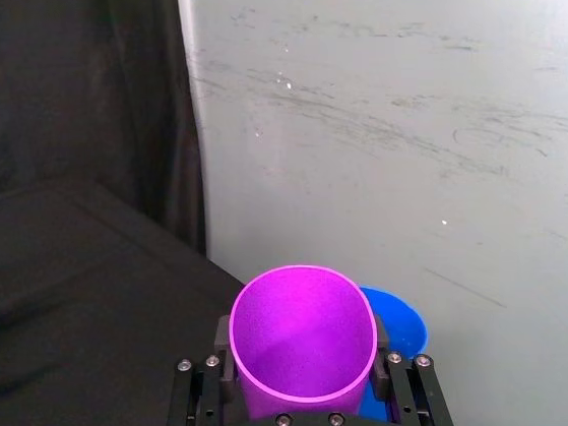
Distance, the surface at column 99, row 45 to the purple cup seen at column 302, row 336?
The surface at column 99, row 45 and the purple cup seen at column 302, row 336 sit about 72.8 centimeters from each other.

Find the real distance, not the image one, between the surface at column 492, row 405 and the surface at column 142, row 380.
The straight-line distance between the surface at column 492, row 405 and the surface at column 142, row 380 is 53.7 centimeters.

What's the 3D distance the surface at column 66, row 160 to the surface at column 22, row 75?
The real-world distance between the surface at column 66, row 160 and the surface at column 22, row 75 is approximately 16.8 centimeters.

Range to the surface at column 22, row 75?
The distance from the camera to the surface at column 22, row 75 is 64.7 centimeters.

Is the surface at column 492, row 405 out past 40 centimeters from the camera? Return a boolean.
true

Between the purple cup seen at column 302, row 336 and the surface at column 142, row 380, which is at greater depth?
Looking at the purple cup seen at column 302, row 336 and the surface at column 142, row 380, the one further back is the surface at column 142, row 380.

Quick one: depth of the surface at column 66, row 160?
The scene depth at the surface at column 66, row 160 is 75.2 centimeters.

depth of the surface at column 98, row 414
From the lens, the surface at column 98, row 414 is about 35.2 centimeters away.

